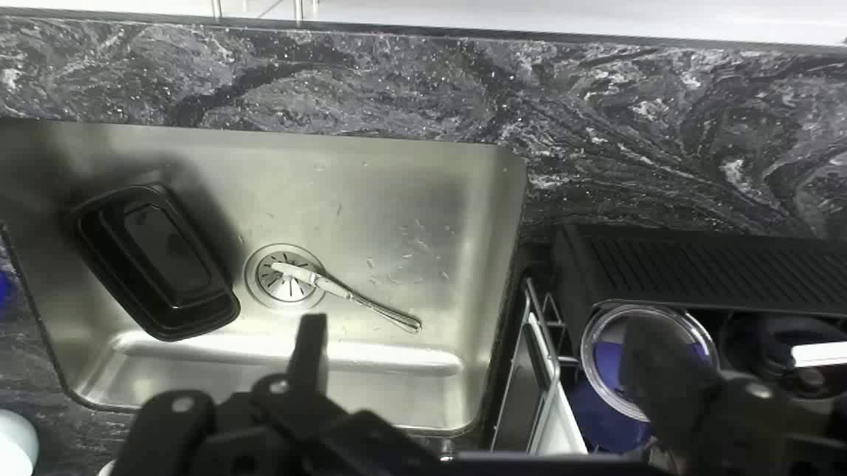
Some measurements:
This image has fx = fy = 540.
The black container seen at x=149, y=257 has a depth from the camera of 73.5 centimeters.
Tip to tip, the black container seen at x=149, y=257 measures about 21.6 centimeters.
